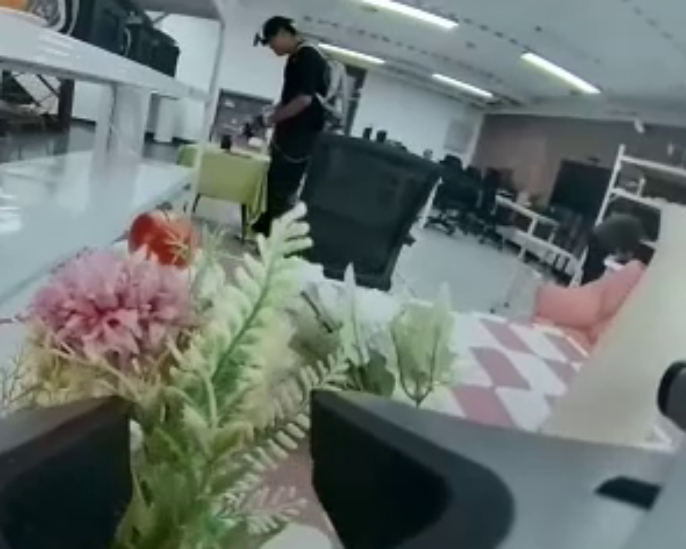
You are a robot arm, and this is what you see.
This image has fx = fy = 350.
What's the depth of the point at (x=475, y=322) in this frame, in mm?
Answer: 568mm
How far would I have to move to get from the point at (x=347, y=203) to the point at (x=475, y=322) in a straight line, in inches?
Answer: 36.4in
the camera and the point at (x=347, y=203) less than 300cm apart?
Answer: yes
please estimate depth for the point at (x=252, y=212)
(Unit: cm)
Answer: 246.4cm
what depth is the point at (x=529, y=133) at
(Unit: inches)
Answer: 223.2in
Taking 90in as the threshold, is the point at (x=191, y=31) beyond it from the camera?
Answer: yes
